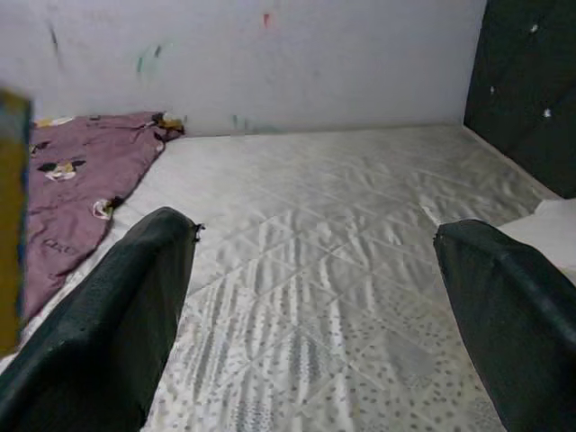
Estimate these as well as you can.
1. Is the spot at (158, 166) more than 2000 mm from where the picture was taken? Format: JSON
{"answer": false}
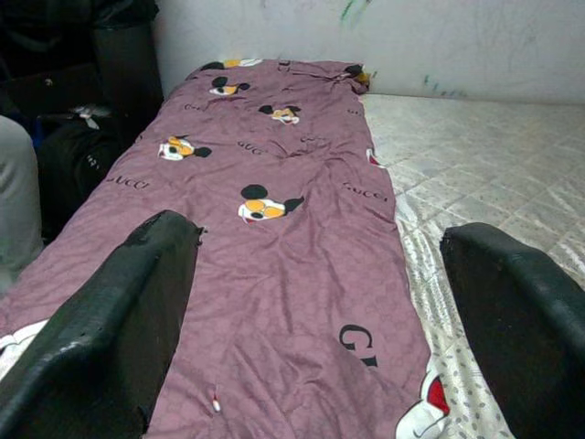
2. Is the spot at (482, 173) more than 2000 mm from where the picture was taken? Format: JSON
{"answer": false}
